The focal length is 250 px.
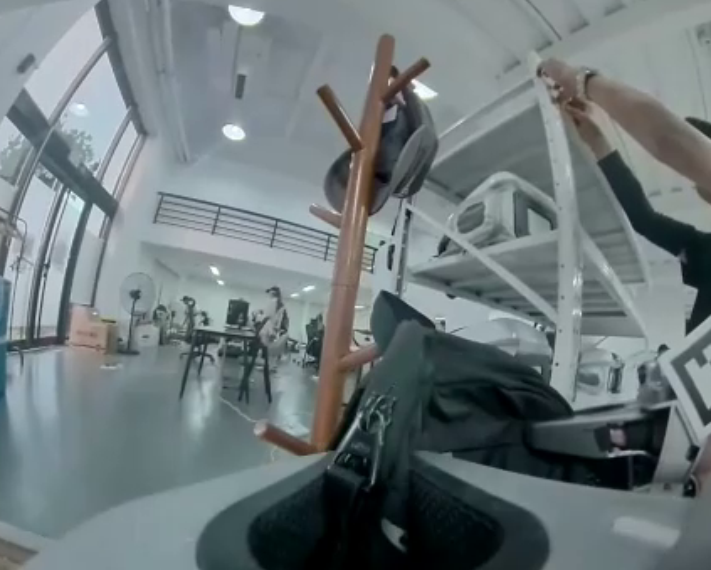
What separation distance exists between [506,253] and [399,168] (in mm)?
413

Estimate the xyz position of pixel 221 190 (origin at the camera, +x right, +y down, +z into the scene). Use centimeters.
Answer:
(-308.1, -224.5, 552.8)

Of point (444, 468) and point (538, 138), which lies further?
point (538, 138)

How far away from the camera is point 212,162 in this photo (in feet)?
18.060

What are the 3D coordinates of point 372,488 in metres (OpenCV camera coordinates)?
(0.006, 0.082, 0.082)

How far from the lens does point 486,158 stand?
828mm

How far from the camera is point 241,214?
5.644 m

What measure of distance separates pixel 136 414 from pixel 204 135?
5720 millimetres

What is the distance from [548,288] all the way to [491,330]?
1.231 ft

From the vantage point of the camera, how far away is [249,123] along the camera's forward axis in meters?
4.719

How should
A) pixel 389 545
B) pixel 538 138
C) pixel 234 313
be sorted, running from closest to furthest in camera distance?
pixel 389 545 → pixel 538 138 → pixel 234 313

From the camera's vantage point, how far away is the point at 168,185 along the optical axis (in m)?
5.009

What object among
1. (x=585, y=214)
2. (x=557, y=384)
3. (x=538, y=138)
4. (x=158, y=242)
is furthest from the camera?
(x=158, y=242)

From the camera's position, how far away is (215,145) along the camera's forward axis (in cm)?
531.2

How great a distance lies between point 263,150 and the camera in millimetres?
5494

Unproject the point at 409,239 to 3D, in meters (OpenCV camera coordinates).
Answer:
(0.198, -0.172, 0.942)

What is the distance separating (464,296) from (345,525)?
1.082m

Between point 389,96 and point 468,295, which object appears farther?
point 468,295

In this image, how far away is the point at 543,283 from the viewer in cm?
71.9

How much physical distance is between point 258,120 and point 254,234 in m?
2.420

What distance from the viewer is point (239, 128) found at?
4.832m

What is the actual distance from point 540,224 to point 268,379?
9.439 ft

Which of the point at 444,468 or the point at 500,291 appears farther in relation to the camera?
the point at 500,291
